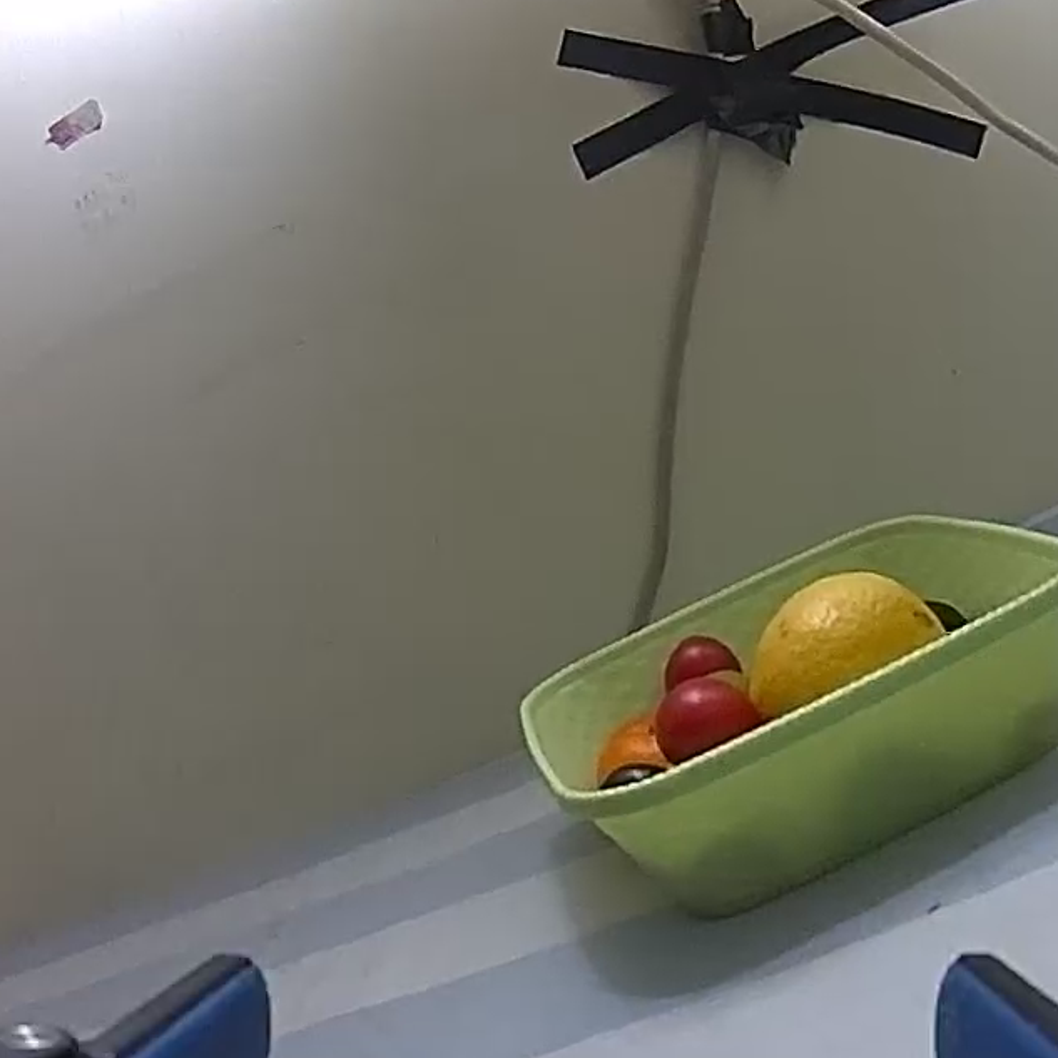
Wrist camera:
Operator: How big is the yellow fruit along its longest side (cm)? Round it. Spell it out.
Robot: Five centimetres.
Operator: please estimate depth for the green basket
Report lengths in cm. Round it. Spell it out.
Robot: Thirty-four centimetres.
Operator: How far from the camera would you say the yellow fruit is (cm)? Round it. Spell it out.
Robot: Thirty-five centimetres.
